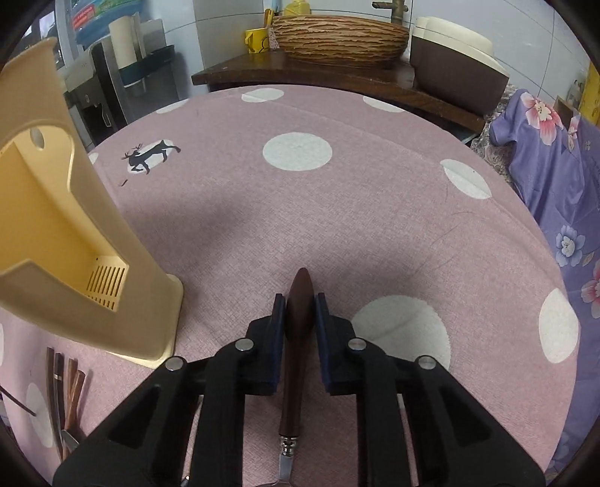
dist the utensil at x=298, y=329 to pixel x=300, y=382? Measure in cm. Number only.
2.9
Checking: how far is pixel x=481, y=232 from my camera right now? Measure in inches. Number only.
6.2
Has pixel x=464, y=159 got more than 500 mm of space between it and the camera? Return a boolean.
false
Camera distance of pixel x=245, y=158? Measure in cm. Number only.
21.2
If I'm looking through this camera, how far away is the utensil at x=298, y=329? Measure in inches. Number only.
4.4
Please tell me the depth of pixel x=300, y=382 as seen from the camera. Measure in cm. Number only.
10.1
